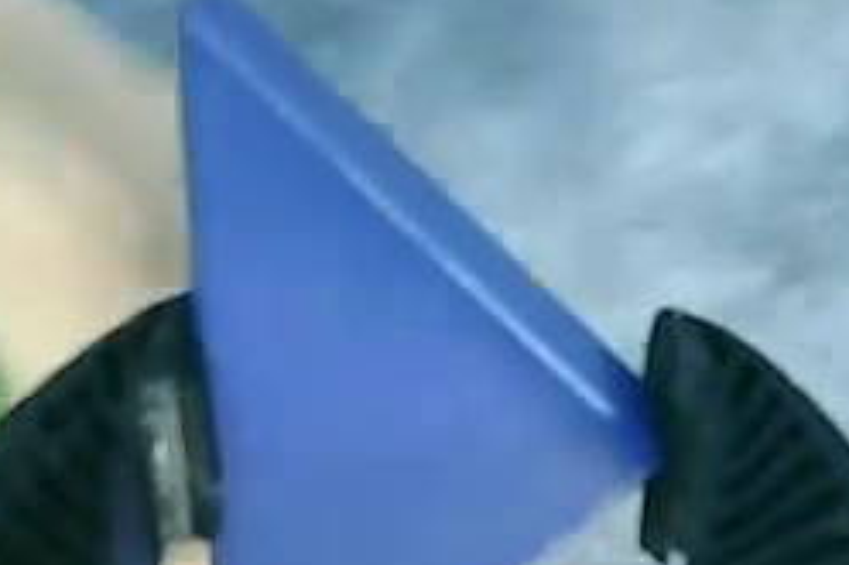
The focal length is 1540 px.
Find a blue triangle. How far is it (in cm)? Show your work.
Position in the image: (419, 412)
Endpoints: (214, 384), (614, 358)
Apparent size = √((614 - 214)² + (384 - 358)²) = 401 px
True size ≈ 2.9 cm
Distance = focal length × true size / apparent size = 1540 × 2.9 / 401 = 11.1 cm
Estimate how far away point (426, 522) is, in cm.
11.5
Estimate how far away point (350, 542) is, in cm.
11.6
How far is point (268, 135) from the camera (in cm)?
10.5
